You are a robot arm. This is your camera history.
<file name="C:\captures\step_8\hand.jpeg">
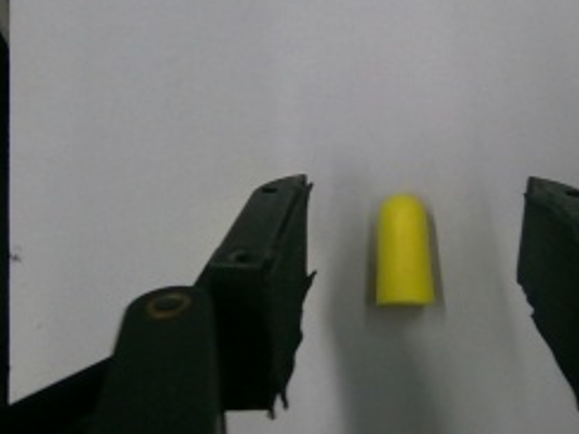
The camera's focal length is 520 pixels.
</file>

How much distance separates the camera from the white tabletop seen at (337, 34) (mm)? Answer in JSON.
{"result_mm": 135}
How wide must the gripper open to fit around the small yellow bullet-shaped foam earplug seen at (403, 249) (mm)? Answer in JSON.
{"result_mm": 11}
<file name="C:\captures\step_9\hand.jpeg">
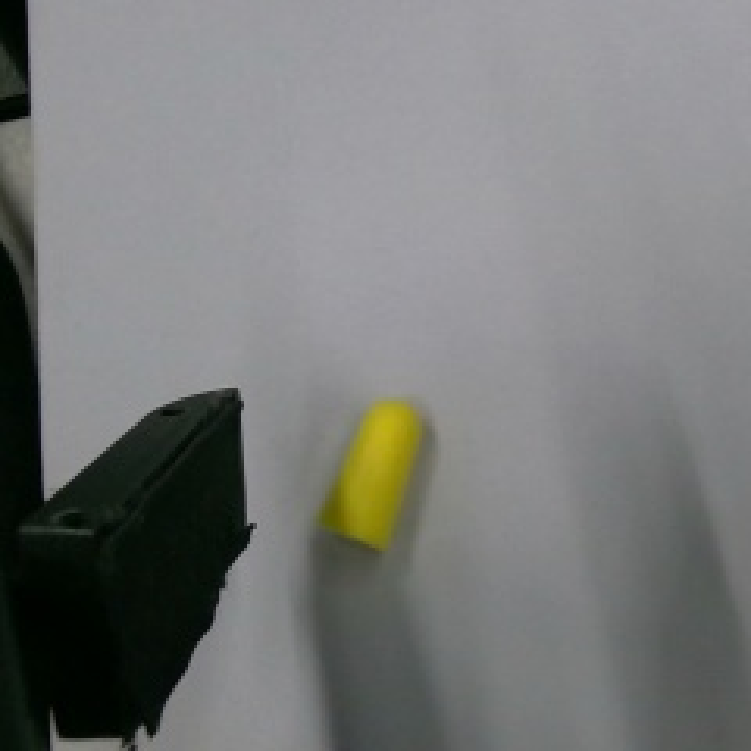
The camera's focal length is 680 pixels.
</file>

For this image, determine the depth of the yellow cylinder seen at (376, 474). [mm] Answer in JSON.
{"result_mm": 112}
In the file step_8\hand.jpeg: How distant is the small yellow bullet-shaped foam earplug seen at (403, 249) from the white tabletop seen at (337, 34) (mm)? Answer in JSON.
{"result_mm": 59}
